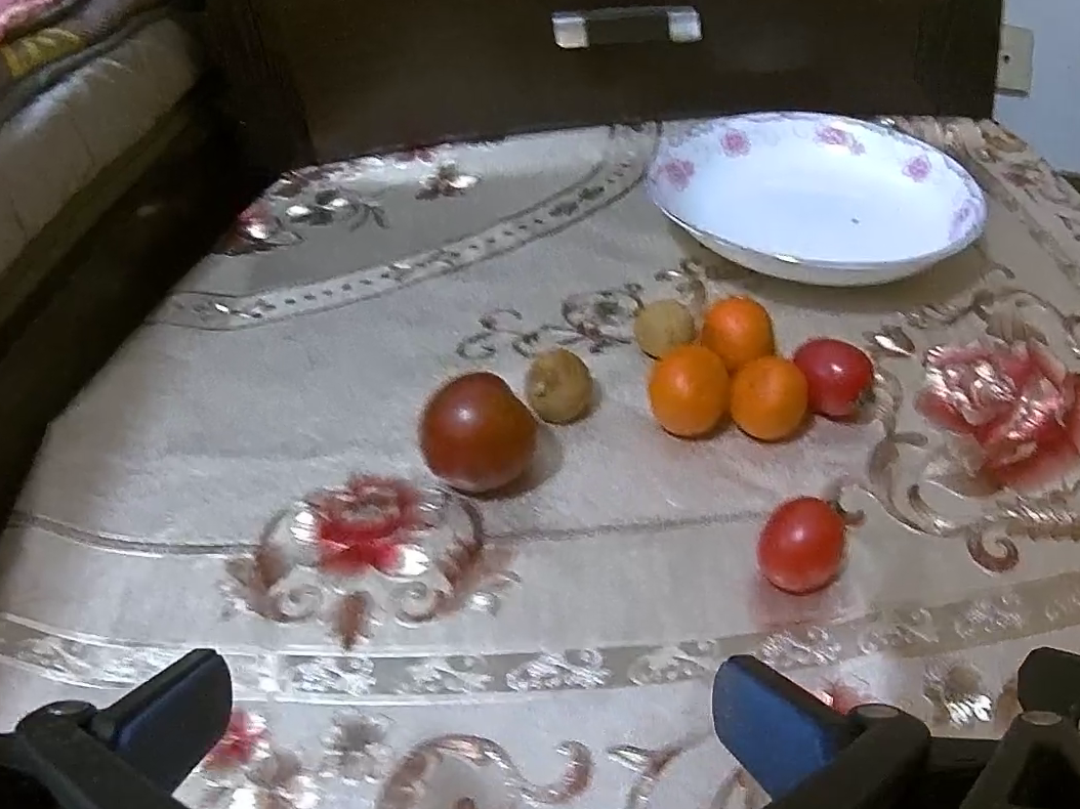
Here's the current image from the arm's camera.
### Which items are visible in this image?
Visible are a white dish with pink flowers, three round orange fruits, two small tan round items, two small red tomato-like items, a larger dark red tomato, a floral cloth, a dark piece of furniture with a handle, and black and blue gripper parts.

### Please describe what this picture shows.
The picture shows a robot's or hand-held gripper's view of a surface covered with a floral cloth, on which several small round fruits or vegetables lie in front of an empty dish.

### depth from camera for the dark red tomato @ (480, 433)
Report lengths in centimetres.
about 25.5 centimeters

